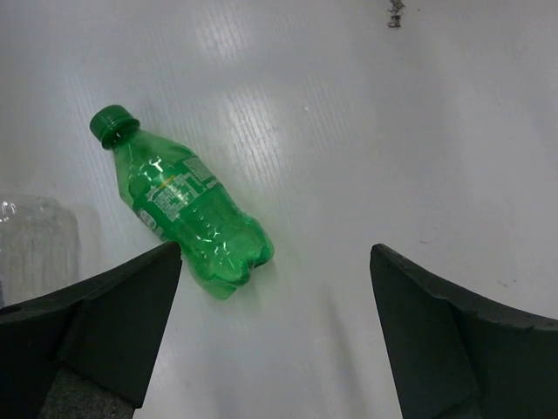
What's the depth of the green bottle at 185,212 in this frame? In cm, please.
That's 22.6 centimetres.
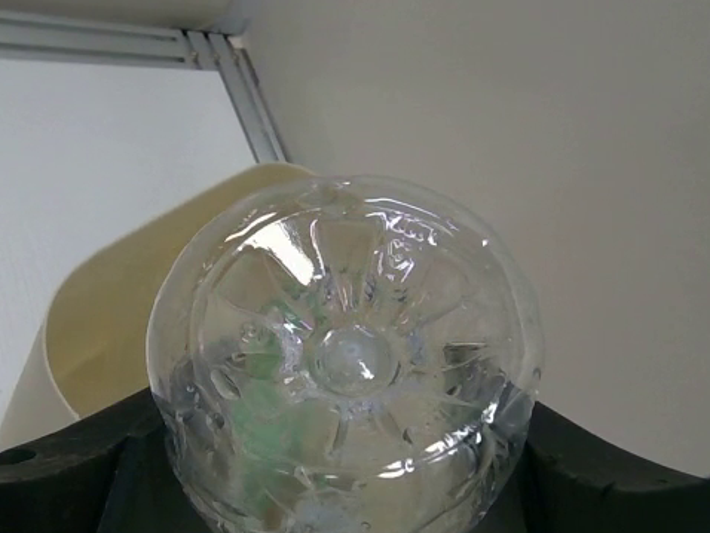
What's the depth of the colourless plastic bottle at 343,371 in this frame? In cm, please.
That's 10.2 centimetres.
